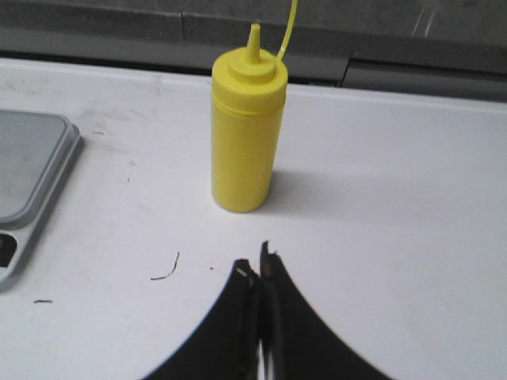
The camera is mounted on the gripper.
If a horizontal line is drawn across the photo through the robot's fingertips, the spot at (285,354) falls below it.
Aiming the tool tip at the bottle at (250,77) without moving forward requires 0.00 metres to the left and 0.04 metres up.
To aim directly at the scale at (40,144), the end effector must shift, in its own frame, down.
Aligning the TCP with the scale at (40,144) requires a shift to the left.
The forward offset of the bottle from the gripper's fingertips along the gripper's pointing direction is 0.20 metres.
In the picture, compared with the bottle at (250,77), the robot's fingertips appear lower.
